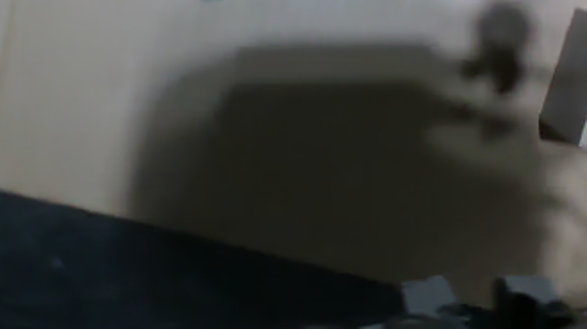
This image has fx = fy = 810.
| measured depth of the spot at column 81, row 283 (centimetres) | 43.9 |
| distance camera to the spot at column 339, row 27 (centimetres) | 39.8 |
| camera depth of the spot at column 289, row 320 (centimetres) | 44.5 |
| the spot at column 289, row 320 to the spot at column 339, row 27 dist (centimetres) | 16.1 |
